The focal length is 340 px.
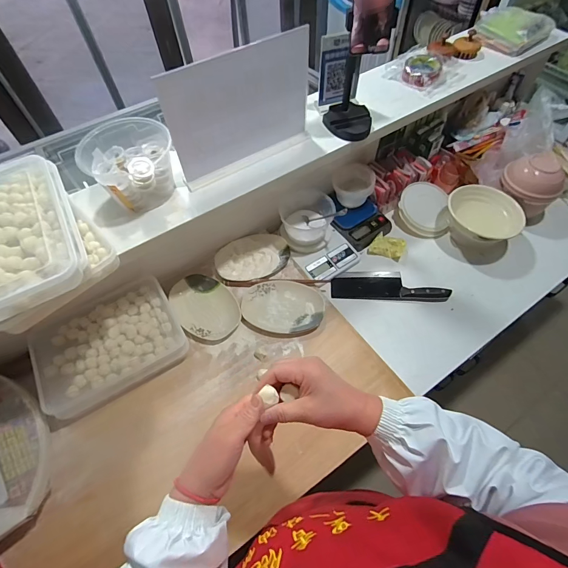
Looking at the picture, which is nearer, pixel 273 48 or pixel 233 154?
pixel 273 48

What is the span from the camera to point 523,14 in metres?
0.91

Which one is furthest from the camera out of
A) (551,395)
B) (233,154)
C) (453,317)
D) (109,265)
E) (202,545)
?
(551,395)

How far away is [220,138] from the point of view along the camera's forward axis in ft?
2.23

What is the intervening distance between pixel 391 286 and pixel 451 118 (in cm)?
61.0

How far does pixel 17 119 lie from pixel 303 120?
1723mm

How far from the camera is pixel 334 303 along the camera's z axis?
0.85 m

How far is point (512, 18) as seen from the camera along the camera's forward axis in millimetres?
920

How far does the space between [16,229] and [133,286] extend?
0.31 m

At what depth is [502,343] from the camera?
170.6cm

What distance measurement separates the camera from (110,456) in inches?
26.58

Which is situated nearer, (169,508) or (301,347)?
(169,508)

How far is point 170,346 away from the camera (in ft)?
2.42

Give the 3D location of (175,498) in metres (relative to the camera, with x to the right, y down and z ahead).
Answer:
(-0.115, 0.228, 0.362)

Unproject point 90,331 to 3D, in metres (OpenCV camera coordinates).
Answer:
(-0.436, 0.107, 0.768)

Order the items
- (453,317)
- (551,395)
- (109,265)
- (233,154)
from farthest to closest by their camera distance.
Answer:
(551,395) > (453,317) > (233,154) > (109,265)

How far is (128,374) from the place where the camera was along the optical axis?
2.347ft

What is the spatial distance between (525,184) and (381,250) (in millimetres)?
450

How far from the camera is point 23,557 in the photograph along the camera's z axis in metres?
0.60

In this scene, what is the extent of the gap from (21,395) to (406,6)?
2.64 meters

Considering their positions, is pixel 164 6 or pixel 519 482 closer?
pixel 519 482

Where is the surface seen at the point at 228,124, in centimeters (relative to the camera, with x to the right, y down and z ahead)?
(-10.9, -31.2, 66.8)

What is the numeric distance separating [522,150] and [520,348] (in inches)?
43.01
